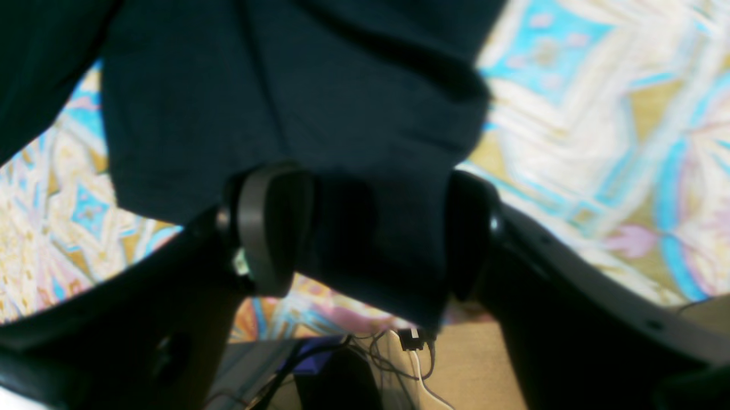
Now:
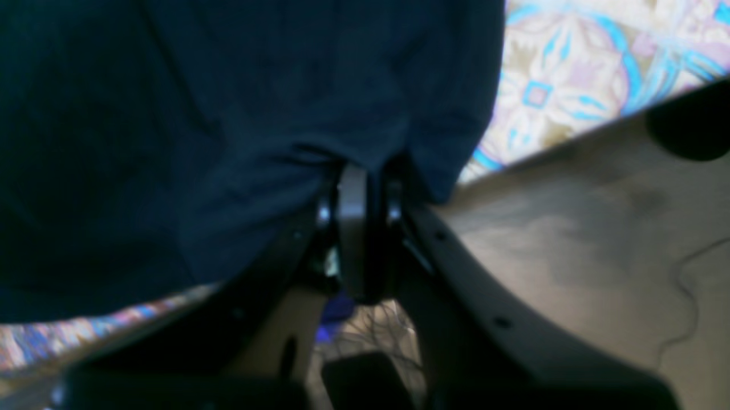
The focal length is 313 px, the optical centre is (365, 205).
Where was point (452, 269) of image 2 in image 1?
on the gripper
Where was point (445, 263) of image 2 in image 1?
on the gripper
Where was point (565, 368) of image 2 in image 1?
on the gripper
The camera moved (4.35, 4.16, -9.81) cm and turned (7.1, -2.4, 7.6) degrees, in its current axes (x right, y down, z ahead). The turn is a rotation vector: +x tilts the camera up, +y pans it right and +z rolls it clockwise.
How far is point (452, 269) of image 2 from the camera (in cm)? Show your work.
Match in image 1: it moves with the camera, so can't triangulate
Depth by eye ≈ 6.7 cm
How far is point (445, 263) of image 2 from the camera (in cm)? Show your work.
Match in image 1: it moves with the camera, so can't triangulate
Depth by eye ≈ 6.8 cm
